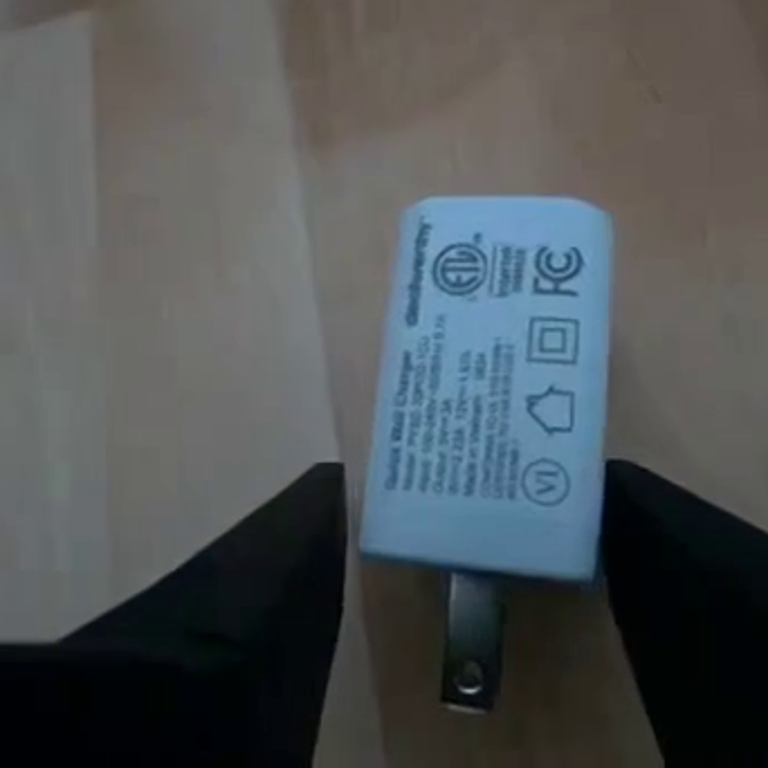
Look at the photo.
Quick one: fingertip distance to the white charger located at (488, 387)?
3.3 centimeters
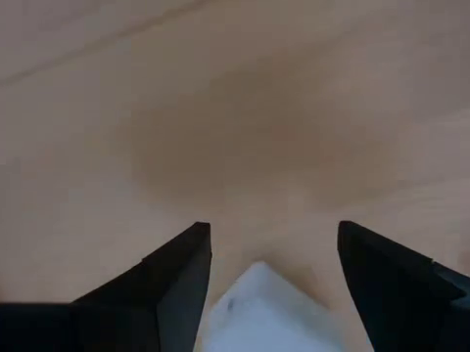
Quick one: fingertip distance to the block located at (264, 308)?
3.5 centimeters
